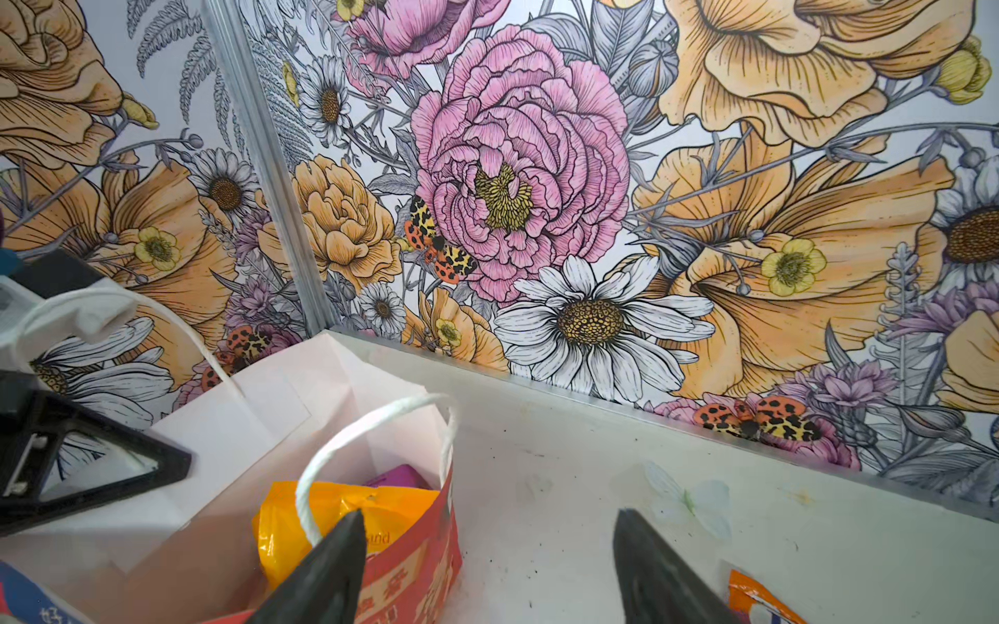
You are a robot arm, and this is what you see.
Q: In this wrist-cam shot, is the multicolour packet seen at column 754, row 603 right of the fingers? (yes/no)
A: yes
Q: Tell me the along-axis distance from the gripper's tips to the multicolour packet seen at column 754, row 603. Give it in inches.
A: 4.9
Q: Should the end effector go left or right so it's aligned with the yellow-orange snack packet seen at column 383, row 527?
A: left
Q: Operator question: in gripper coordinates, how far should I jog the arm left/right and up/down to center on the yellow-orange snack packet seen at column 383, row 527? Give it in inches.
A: left: 2.8, then down: 5.1
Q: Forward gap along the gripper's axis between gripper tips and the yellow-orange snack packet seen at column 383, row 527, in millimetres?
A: 94
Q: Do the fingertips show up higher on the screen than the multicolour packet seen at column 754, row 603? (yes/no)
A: yes
